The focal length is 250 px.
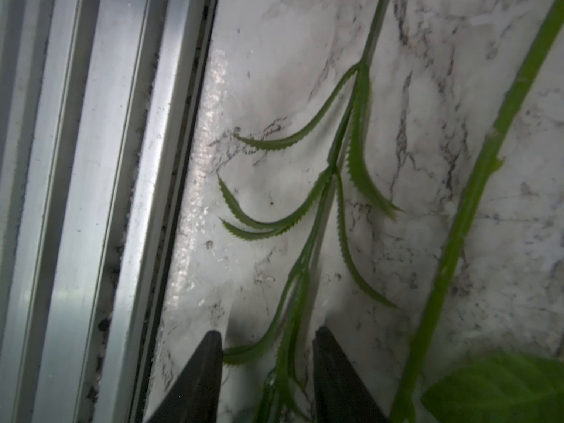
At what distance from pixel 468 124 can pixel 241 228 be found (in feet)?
0.32

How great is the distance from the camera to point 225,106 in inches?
4.00

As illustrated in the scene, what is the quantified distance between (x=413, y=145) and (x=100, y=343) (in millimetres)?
159

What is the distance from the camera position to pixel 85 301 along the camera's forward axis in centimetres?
10.6

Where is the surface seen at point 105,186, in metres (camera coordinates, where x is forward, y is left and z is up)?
(0.103, 0.077, 0.010)

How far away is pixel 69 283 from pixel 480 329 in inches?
6.90

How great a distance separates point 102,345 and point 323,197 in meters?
0.12

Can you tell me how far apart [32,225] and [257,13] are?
13.0 centimetres

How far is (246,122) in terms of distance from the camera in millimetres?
102

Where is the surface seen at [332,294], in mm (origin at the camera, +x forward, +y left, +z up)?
(106, -21, -32)

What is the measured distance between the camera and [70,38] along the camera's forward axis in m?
0.10

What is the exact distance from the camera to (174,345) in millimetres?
108

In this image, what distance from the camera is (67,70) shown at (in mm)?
100

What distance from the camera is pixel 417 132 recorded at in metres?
0.10

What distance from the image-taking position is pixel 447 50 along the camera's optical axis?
100 mm

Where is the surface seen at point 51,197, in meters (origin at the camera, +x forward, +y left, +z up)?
(0.104, 0.103, 0.006)

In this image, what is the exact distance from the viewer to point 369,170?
10.3 cm

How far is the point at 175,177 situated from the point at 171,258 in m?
0.03
